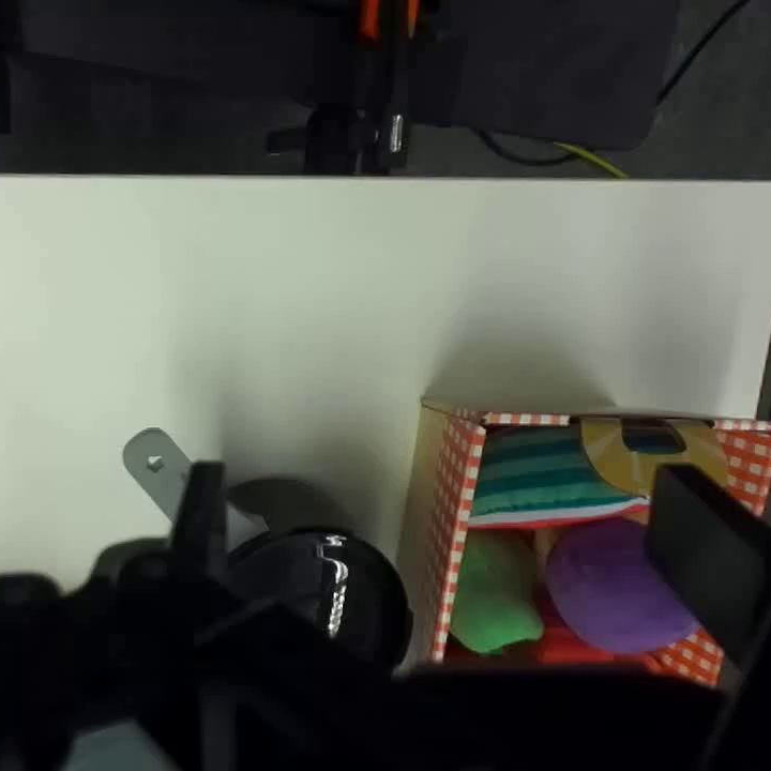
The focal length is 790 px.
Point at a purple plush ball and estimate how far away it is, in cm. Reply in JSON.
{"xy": [619, 606], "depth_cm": 38.5}
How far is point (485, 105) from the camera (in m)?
0.487
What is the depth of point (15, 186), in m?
0.373
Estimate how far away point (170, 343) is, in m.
0.414
